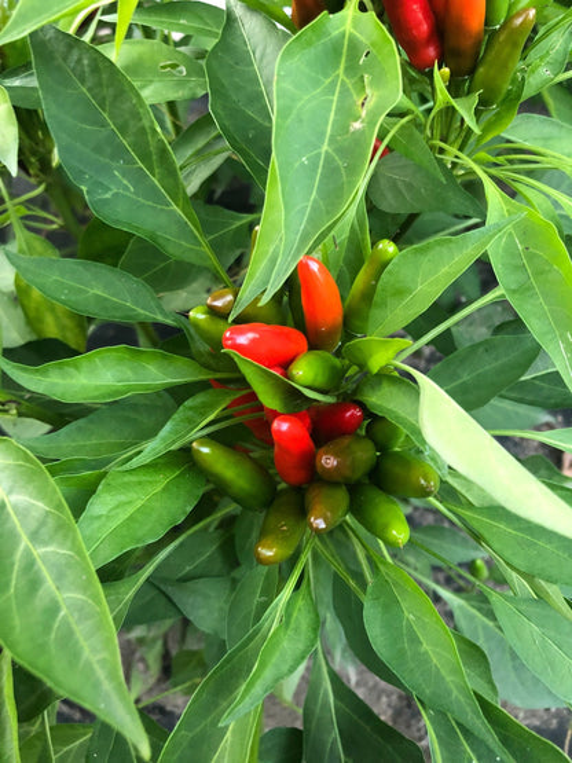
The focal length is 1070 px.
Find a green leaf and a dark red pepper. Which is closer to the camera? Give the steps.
Green leaf: at (319, 135), depth ≈ 31.9 cm
Dark red pepper: at (266, 343), depth ≈ 38.1 cm
Comparison: 31.9 < 38.1
Closer to the camera: green leaf
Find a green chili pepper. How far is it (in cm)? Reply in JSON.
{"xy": [502, 58], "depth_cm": 39.6}
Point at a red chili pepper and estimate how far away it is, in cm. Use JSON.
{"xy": [319, 304], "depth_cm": 38.6}
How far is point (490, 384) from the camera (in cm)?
45.5
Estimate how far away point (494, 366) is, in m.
0.455
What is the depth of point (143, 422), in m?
0.442
